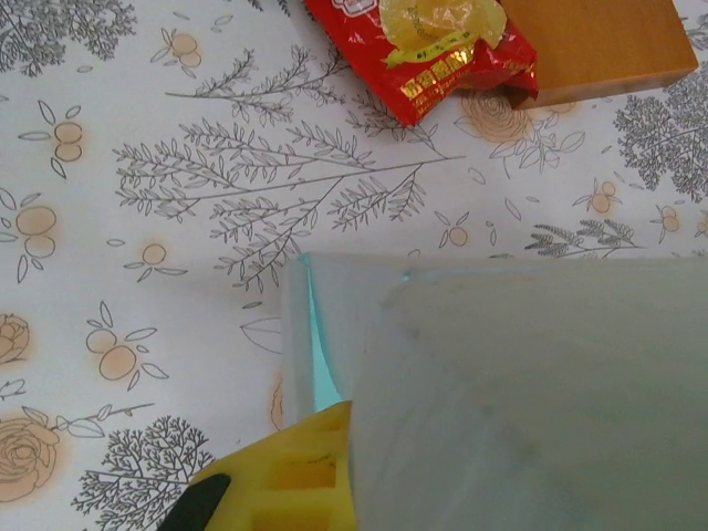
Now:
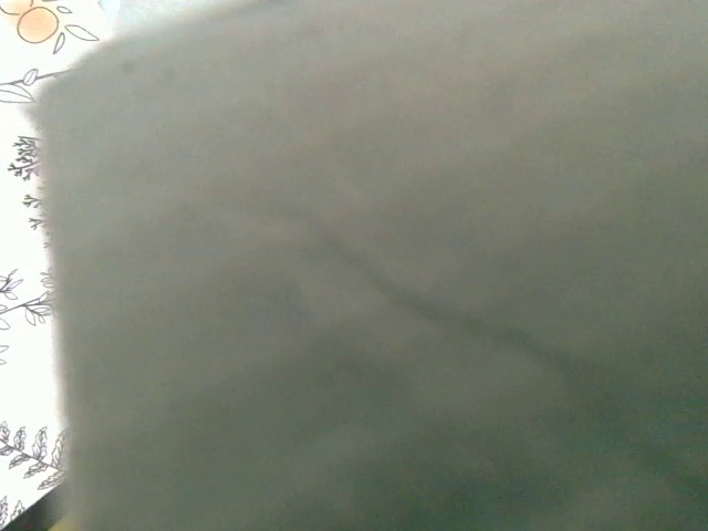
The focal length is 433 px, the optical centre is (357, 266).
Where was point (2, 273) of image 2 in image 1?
out of view
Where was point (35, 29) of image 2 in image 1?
[115, 366]
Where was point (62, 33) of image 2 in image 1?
[137, 371]
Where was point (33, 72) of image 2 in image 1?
[107, 407]
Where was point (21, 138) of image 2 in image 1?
[87, 472]
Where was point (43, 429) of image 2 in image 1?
out of view
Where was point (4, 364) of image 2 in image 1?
out of view
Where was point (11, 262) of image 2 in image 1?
out of view
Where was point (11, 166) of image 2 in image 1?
[74, 500]
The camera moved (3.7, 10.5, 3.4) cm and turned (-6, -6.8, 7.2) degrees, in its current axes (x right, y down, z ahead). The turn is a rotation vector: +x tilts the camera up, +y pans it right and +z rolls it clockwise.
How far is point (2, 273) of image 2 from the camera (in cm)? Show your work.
In image 1: out of view, so can't triangulate
Estimated depth ≈ 12.7 cm
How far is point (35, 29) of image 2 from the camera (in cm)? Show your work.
In image 1: (115, 366)
Lens distortion: small
Without the rotation = (115, 366) rotated by (6, 6.8, -7.2) degrees = (193, 339)
Disparity in y = 339 - 29 = 310 px
Pixels from centre = 339 - 266 = 73 px
Depth = (focal length · move down - pixels from centre · move ahead) / disparity = (433 · 10.5 - 73 · 3.4) / 310 = (4546.5 - 248.2) / 310 = 4298.3 / 310 = 13.9 cm
